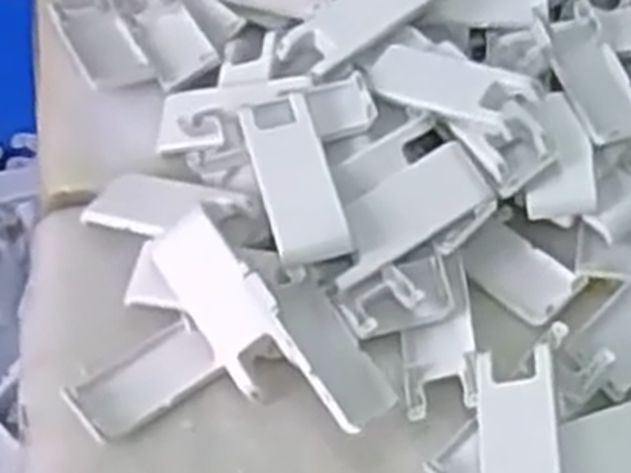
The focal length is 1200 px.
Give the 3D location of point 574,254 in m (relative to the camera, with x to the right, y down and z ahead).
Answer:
(0.142, 0.010, 0.648)

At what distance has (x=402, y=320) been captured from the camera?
62.5cm

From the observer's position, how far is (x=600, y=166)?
649 mm

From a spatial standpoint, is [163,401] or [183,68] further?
[183,68]

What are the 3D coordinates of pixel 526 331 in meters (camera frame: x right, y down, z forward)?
(0.110, 0.050, 0.619)

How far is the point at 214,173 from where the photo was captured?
665mm

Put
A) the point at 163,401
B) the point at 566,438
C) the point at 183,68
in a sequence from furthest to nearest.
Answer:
1. the point at 183,68
2. the point at 163,401
3. the point at 566,438

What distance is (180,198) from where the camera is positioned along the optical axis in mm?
669

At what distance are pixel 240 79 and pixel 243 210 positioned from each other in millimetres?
93

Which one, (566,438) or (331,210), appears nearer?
(566,438)

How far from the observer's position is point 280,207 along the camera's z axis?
637 mm

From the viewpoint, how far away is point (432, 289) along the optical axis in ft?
2.079

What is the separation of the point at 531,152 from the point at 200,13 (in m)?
0.251

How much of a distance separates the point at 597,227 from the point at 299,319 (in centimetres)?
17.1

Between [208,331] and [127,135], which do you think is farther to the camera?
[127,135]

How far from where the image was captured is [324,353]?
23.73 inches

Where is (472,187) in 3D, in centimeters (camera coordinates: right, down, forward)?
(8.4, -2.6, 63.7)

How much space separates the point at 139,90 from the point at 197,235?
14.2 cm

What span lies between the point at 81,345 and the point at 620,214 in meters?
0.294

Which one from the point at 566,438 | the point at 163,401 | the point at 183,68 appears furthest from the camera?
the point at 183,68

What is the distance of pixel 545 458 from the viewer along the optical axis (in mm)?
556

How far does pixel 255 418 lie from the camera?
0.610 meters

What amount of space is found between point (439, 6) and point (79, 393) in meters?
0.313
